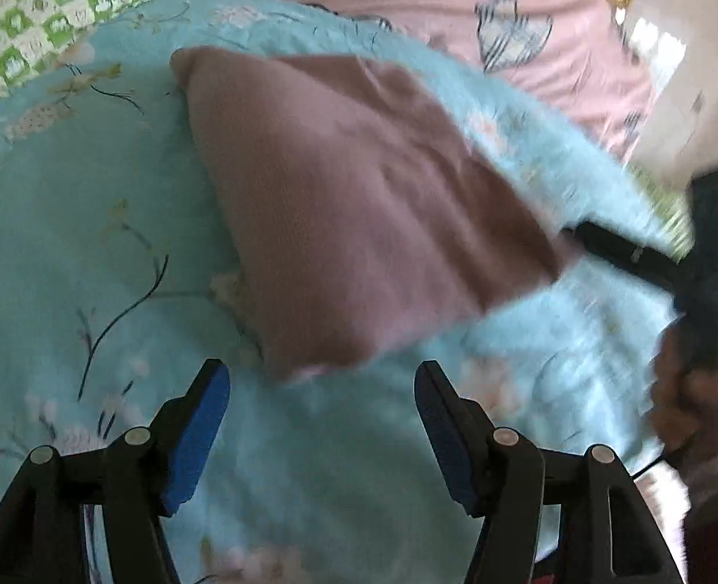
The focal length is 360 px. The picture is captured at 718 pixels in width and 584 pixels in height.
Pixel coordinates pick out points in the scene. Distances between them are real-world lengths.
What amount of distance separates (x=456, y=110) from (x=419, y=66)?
0.383ft

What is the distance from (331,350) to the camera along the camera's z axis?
15.2 cm

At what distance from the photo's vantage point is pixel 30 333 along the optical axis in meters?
0.121

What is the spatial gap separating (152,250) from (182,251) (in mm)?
18

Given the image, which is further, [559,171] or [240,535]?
[559,171]

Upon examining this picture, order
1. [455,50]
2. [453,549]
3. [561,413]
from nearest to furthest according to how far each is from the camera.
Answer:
[453,549] → [561,413] → [455,50]

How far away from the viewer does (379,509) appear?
15.3 centimetres

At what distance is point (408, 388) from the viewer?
7.58 inches

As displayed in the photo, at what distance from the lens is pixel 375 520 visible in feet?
0.491

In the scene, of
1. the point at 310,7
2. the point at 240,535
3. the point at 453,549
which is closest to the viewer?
the point at 240,535

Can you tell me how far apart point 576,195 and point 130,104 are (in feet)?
2.005

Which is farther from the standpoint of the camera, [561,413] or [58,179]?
[561,413]

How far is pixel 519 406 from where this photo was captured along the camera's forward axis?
22.2 centimetres

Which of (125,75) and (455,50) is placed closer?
(125,75)

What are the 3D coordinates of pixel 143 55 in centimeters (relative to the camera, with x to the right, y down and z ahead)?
(-23.5, -26.4, 27.5)

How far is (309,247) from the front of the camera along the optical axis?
0.159 m

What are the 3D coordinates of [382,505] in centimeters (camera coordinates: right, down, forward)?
(1.4, 10.6, 15.4)

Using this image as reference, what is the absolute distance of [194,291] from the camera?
0.181 meters

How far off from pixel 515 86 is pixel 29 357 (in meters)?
0.877

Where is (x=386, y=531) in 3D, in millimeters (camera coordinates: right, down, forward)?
(17, 120, 148)

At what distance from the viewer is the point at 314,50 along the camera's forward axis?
37.6 centimetres

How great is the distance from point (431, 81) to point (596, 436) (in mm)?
481

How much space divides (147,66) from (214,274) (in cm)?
27.9
